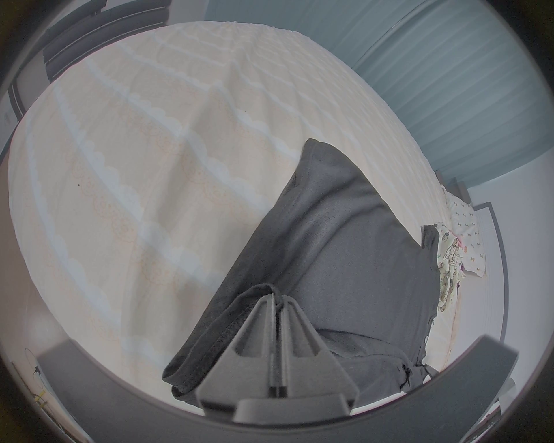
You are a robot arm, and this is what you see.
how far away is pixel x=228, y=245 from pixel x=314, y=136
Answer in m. 0.188 meters
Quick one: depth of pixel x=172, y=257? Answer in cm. 9.5 centimeters
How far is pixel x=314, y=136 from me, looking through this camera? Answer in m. 0.196 meters
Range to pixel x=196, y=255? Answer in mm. 104 millimeters
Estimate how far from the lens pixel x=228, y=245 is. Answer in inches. 4.6 inches
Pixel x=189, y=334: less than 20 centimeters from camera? yes
